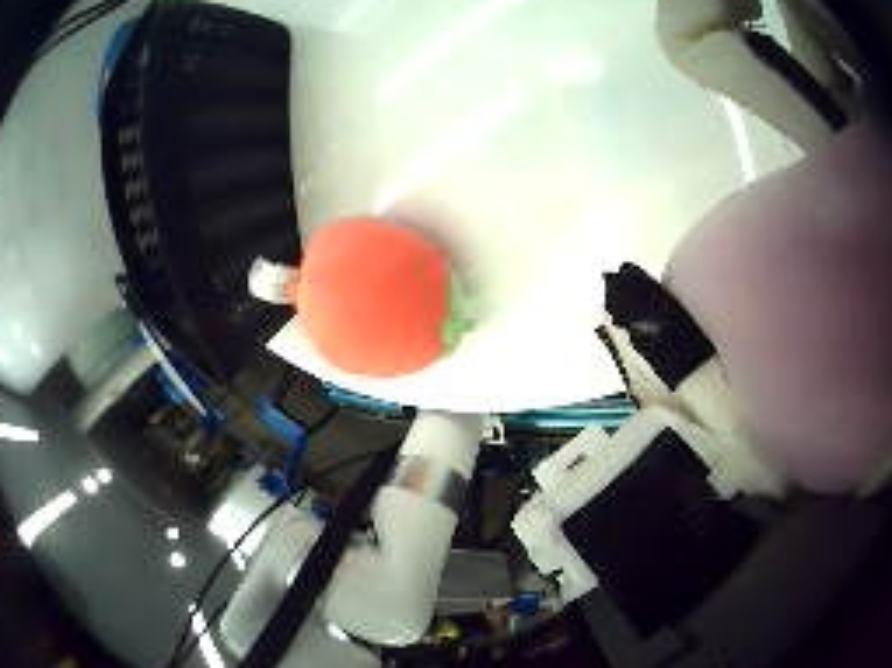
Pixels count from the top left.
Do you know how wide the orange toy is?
The breadth of the orange toy is about 9.0 centimeters.

